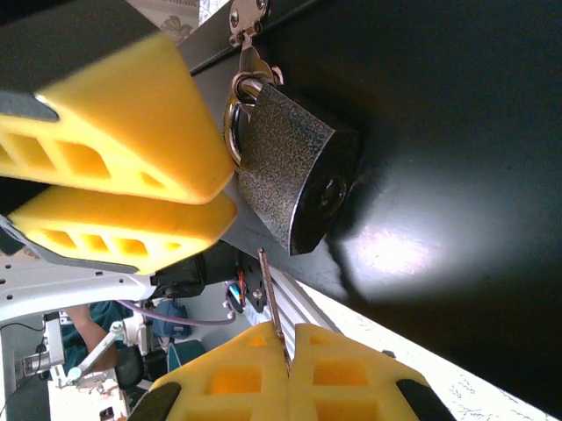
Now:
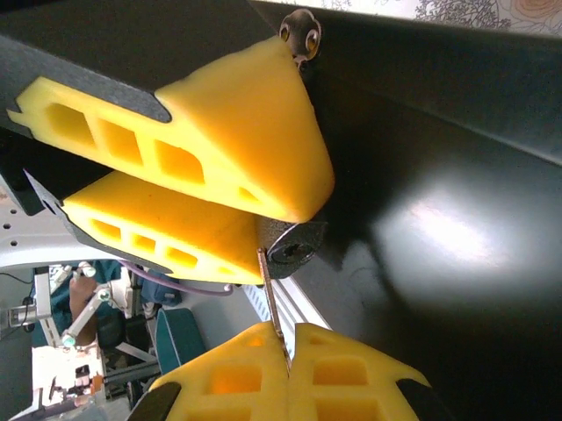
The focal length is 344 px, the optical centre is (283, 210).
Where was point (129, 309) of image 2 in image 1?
[144, 345]
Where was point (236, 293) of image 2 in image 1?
[239, 319]
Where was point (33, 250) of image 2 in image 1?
[31, 300]
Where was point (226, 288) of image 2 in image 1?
[229, 316]
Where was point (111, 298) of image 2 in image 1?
[125, 335]
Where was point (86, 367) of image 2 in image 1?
[110, 409]
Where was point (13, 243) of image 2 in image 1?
[9, 297]
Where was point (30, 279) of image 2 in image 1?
[41, 326]
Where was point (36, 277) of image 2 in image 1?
[47, 324]
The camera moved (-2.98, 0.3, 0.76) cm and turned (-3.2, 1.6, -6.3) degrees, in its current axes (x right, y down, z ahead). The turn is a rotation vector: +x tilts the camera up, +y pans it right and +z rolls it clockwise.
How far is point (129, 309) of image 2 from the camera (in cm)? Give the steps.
Match in image 1: (144, 345)
Lens distortion: small
Without the rotation = (144, 345) rotated by (3.2, -1.6, 6.3) degrees = (123, 308)
Shift in x = 123 − 129 = -6 px, too small to triangulate
Depth ≈ 133.9 cm
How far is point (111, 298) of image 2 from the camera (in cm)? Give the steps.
Match in image 1: (125, 335)
Lens distortion: small
Without the rotation = (125, 335) rotated by (3.2, -1.6, 6.3) degrees = (104, 297)
Shift in x = 104 − 111 = -7 px, too small to triangulate
Depth ≈ 133.1 cm
